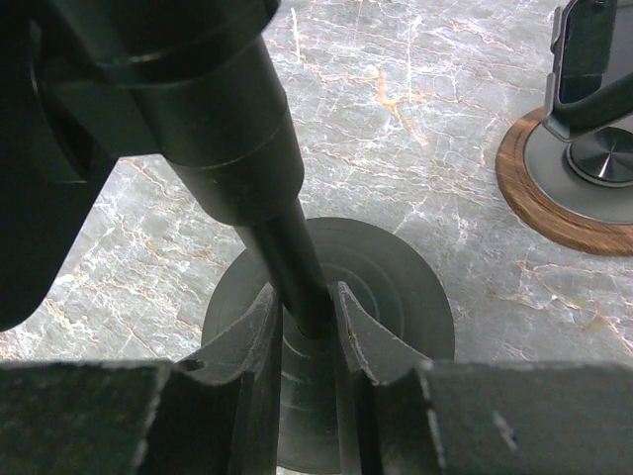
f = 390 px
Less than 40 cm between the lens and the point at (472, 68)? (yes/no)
Yes.
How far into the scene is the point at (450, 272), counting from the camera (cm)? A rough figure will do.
18 cm.
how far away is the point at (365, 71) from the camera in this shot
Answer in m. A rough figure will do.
0.26 m.
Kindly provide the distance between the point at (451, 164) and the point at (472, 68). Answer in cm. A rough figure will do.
8 cm.
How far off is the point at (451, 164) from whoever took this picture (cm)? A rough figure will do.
21 cm.
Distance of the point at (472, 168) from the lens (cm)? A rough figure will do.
21 cm.
